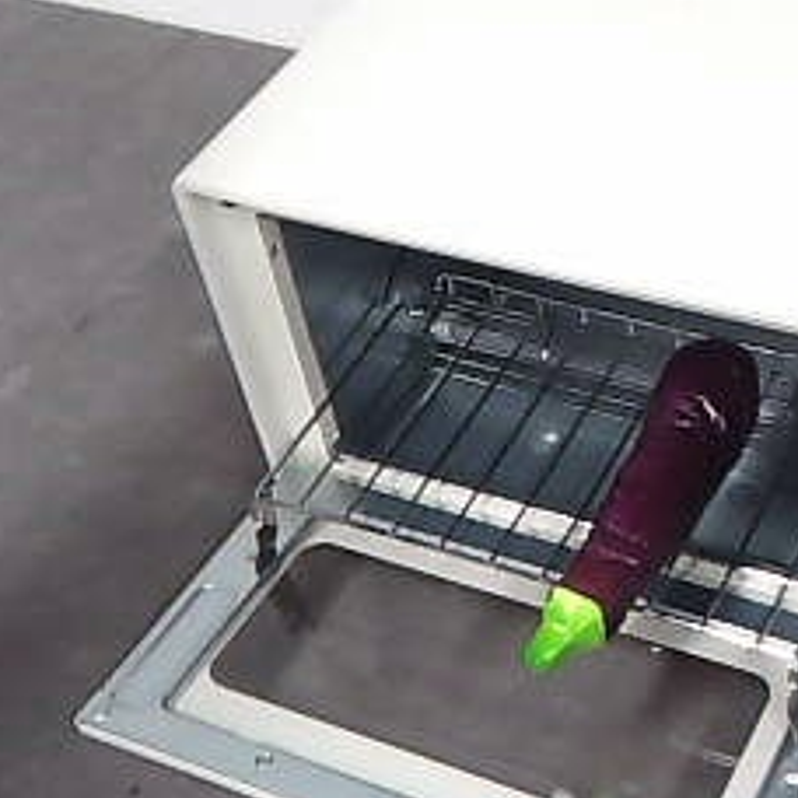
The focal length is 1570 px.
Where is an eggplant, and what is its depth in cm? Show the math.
Position in the image: (701, 407)
Opposite edges: (607, 493), (689, 534)
Size in pixels = √((689 − 607)² + (534 − 493)²) = 92 px
True size ≈ 3.6 cm
Distance = focal length × true size / size in pixels = 1570 × 3.6 / 92 = 61.4 cm
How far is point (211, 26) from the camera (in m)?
1.073
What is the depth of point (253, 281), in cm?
64.3
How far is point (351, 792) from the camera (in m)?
0.606
